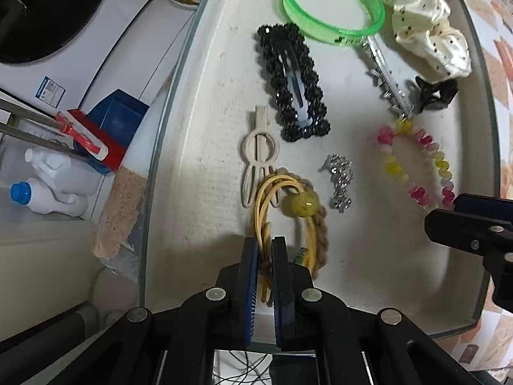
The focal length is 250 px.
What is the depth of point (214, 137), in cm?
14.3
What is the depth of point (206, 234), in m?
0.136
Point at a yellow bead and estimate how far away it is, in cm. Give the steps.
Pixel: (305, 203)
Endpoints: (290, 209), (319, 200)
Span in pixels = √((319 − 290)² + (209 − 200)²) = 30 px
True span ≈ 1.6 cm
Distance = focal length × true span ÷ span in pixels = 250 × 1.6 ÷ 30 = 13.3 cm
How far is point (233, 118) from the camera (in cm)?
14.4
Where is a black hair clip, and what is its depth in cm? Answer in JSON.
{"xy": [289, 66], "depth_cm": 14.1}
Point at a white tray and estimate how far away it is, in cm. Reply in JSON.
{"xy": [383, 261], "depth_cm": 14.1}
